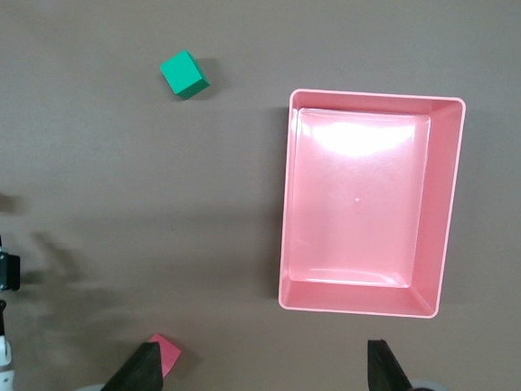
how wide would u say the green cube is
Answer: 5.2cm
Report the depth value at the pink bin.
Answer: 58.9cm
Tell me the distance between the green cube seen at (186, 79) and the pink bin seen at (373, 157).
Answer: 32.2cm
